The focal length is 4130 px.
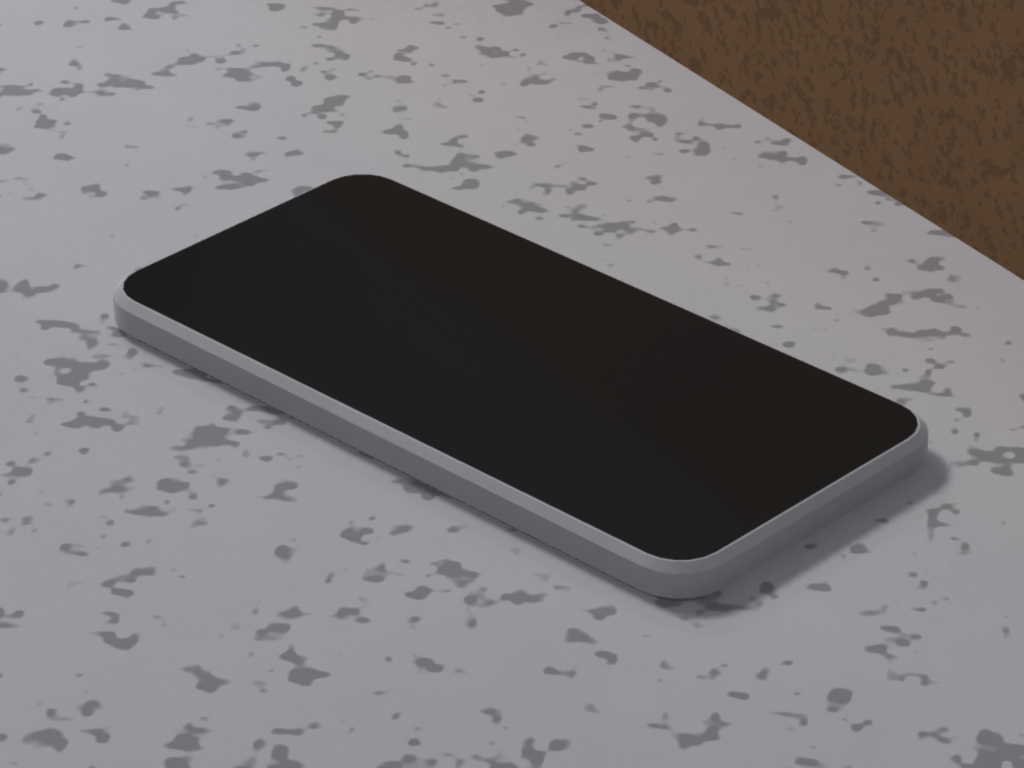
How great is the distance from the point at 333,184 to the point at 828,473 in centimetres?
14.5

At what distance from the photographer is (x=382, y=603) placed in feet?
2.330

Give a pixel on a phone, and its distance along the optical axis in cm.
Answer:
[525, 383], 75.9 cm

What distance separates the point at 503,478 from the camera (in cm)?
73.0

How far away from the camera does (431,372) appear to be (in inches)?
30.03

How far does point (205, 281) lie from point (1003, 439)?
15.6 centimetres

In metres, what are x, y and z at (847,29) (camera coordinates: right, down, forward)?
(0.068, -0.072, 0.838)

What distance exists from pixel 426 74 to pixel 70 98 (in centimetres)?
7.7

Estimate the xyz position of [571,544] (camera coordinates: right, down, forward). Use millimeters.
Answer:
(10, 28, 719)

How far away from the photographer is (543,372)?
30.03 inches

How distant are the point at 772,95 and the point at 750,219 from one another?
0.045m

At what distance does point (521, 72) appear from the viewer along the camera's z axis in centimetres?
89.2

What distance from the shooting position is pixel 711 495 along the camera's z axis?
2.379 feet

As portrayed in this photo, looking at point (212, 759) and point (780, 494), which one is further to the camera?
point (780, 494)

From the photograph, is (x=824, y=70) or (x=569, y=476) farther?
(x=824, y=70)

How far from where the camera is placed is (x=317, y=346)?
77.1cm

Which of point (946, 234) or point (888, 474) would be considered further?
point (946, 234)

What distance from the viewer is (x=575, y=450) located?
0.738 m
